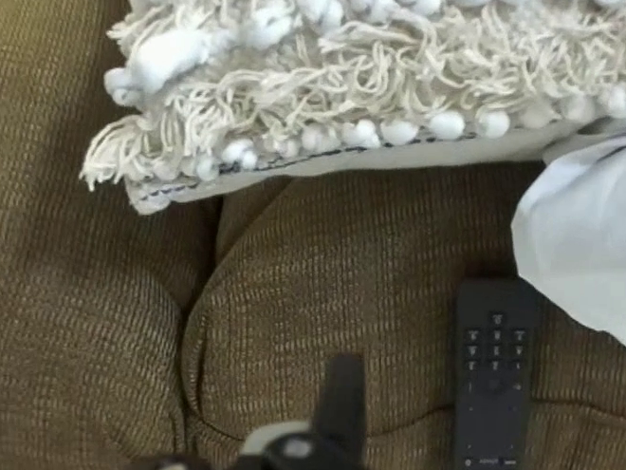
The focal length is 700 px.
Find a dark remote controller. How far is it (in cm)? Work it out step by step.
Location: (499, 302)
Opposite edges: (455, 406), (528, 407)
Span in the image = √((528 - 455)² + (407 - 406)²) = 73 px
Actual span ≈ 4.3 cm
Depth = focal length × actual span / span in the image = 700 × 4.3 / 73 = 41.2 cm
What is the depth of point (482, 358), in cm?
39.9
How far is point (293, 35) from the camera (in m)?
0.277
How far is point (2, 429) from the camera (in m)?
0.413
